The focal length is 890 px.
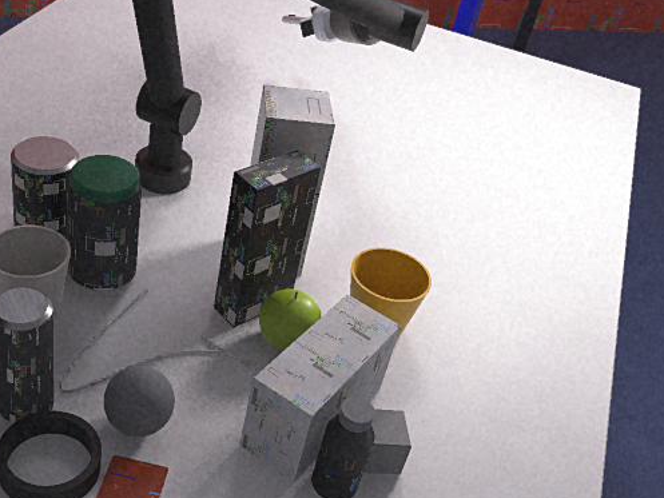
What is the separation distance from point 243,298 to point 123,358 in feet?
0.470

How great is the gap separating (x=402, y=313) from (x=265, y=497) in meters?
0.262

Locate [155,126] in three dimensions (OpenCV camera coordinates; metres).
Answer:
(-0.220, -0.153, 1.096)

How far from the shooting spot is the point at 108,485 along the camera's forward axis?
0.787 metres

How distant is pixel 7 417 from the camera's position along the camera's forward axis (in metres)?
0.811

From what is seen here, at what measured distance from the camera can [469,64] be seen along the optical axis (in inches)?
63.52

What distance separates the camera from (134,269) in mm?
992

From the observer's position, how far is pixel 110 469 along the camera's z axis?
0.800 m

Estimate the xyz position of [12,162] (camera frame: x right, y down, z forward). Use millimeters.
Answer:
(-351, -96, 959)

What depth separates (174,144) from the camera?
1.113m

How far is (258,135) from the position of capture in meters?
0.979

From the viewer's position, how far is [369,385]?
2.937 feet

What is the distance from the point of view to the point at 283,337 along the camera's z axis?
3.048ft

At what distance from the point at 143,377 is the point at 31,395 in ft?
0.339

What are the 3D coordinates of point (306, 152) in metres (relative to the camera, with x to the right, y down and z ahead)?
(-0.028, -0.103, 0.955)
